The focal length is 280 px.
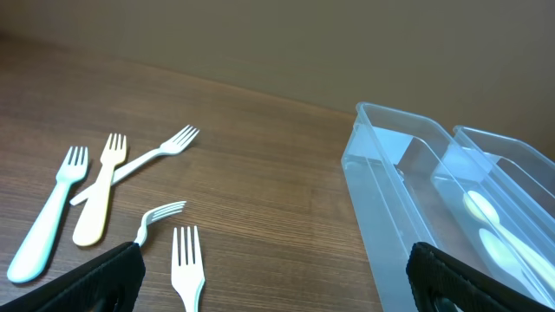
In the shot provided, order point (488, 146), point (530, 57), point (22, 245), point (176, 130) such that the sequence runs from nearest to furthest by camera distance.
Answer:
point (22, 245) → point (176, 130) → point (488, 146) → point (530, 57)

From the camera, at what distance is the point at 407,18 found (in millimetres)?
513

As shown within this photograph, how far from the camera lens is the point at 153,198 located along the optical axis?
0.30 metres

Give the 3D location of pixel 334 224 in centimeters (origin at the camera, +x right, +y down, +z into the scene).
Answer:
(6.7, 8.1, 33.8)

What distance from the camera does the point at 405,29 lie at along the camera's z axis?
1.719 ft

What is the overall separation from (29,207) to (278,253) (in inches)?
9.37

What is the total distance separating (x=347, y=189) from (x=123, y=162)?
29.3 centimetres

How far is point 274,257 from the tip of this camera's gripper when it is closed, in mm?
196

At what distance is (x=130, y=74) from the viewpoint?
52.9 cm

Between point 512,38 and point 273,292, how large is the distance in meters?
0.63

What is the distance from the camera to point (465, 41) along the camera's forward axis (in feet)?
1.74

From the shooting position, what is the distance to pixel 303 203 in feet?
1.16

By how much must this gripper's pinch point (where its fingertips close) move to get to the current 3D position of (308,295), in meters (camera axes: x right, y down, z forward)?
(0.028, 0.092, 0.161)

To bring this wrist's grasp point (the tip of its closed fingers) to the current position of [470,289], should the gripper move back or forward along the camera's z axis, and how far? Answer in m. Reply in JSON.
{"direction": "back", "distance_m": 0.029}

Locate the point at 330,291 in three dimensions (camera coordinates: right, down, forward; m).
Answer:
(0.050, 0.127, 0.264)

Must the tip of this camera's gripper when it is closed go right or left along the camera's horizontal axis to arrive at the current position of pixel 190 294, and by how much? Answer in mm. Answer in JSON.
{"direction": "left", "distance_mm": 70}

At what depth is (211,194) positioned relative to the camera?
328mm

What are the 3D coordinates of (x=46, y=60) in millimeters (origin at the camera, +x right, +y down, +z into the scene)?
(-410, -171, 493)

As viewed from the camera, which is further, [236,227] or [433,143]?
[433,143]

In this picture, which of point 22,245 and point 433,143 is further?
point 433,143

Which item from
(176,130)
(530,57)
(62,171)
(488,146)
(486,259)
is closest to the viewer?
(62,171)

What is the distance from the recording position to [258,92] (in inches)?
23.68

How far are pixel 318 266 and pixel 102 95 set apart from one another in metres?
0.41

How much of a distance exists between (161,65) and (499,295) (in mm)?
636

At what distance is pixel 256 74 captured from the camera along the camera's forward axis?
58.6cm

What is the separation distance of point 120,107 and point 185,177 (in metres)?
0.19

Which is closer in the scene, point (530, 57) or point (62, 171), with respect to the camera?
point (62, 171)
